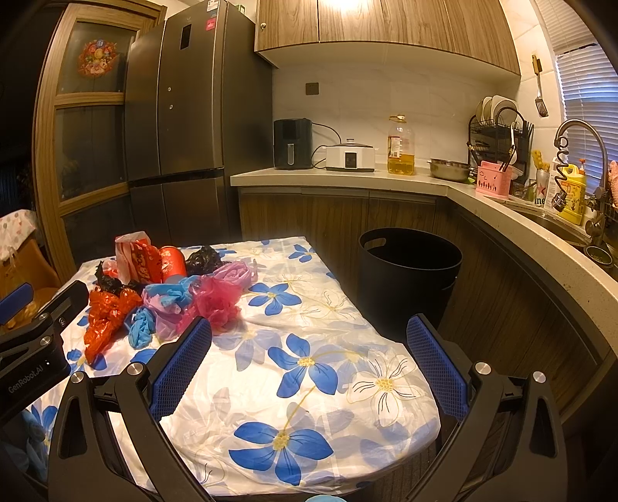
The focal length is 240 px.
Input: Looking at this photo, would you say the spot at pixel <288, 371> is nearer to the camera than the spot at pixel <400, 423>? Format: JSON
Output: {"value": false}
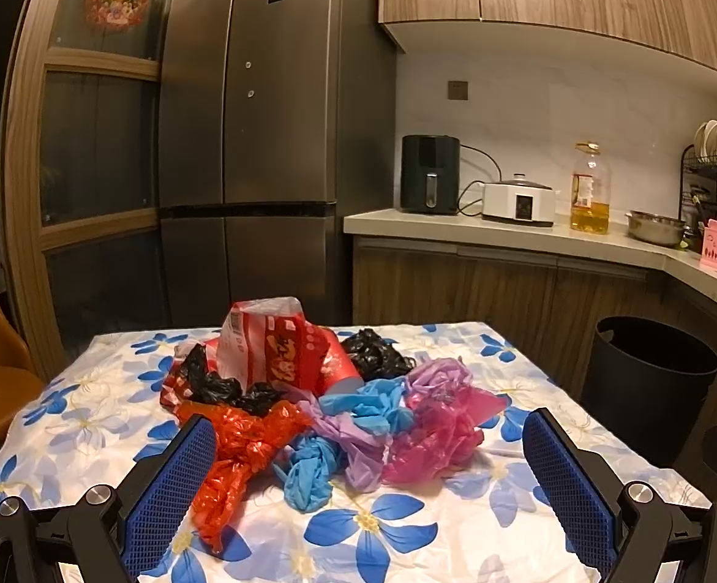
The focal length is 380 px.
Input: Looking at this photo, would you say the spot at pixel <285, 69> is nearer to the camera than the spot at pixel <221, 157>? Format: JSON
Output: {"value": true}
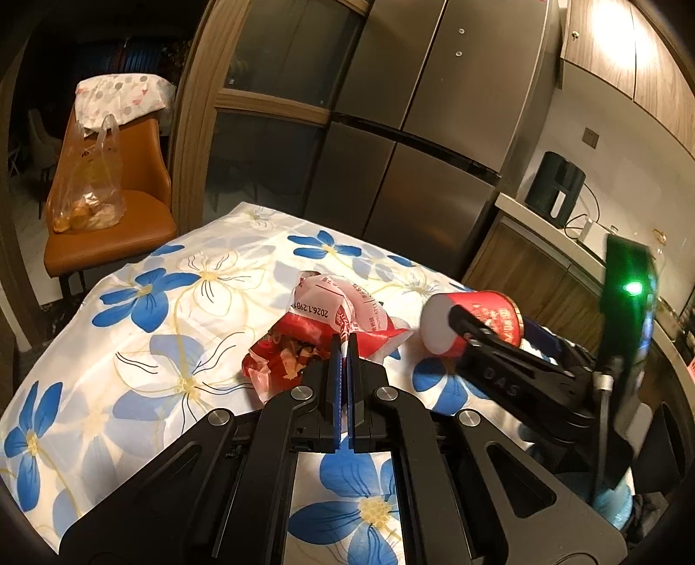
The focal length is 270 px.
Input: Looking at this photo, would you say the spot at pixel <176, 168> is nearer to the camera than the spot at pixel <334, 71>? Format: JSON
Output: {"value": true}
